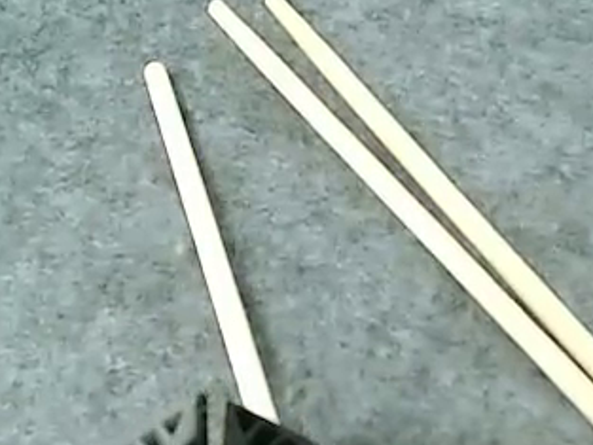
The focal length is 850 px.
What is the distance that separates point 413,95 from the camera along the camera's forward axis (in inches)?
8.07

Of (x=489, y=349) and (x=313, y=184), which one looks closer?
(x=489, y=349)

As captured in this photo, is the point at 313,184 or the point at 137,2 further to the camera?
the point at 137,2

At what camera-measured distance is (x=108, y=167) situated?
0.20 meters

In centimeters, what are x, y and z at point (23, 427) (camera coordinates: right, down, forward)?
(-5.5, 4.1, 17.0)

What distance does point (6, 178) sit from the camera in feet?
0.65

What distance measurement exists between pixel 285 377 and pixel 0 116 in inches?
3.76

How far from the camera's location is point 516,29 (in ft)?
0.70

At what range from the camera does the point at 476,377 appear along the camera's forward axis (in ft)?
0.56

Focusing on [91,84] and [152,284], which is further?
[91,84]

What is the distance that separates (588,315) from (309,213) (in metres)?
0.06

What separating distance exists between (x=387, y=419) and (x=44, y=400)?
0.07 m

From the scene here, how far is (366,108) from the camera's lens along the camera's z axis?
0.657ft

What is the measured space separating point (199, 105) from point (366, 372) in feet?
0.25

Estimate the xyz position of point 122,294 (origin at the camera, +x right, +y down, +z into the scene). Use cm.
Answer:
(-3.8, 1.6, 18.3)

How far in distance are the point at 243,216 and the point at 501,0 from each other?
0.09 metres

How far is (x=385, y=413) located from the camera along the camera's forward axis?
0.554 ft

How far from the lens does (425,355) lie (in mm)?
174

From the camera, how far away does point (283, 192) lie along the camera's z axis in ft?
0.64

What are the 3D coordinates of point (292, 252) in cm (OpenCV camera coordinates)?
(-0.1, 0.7, 18.7)

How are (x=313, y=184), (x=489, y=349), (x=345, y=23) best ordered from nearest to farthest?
(x=489, y=349) → (x=313, y=184) → (x=345, y=23)

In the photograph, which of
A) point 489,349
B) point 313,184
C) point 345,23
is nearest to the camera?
point 489,349
